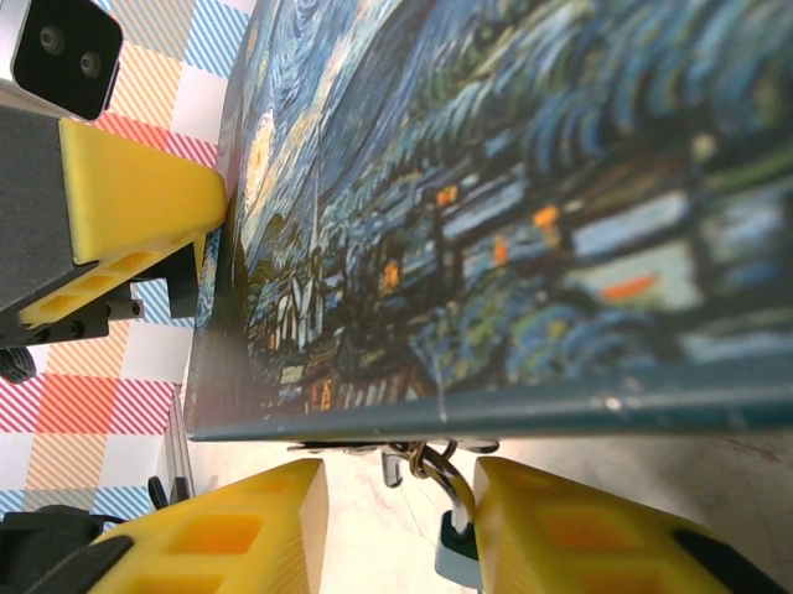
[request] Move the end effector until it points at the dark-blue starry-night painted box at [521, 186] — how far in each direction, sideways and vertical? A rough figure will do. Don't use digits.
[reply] right: one centimetre, then up: six centimetres
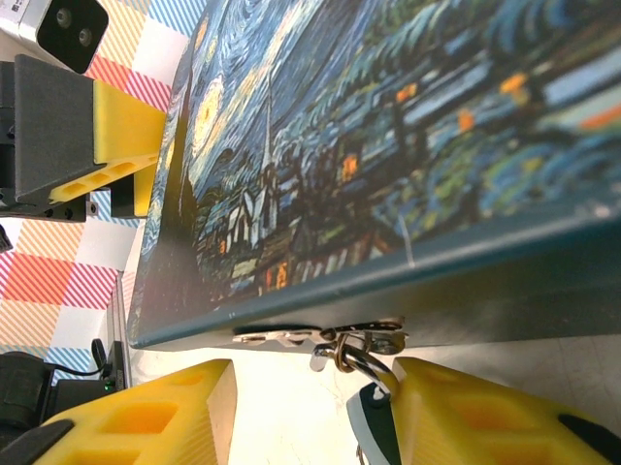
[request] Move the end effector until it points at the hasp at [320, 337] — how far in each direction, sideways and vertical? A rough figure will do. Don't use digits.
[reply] right: zero centimetres, then up: three centimetres
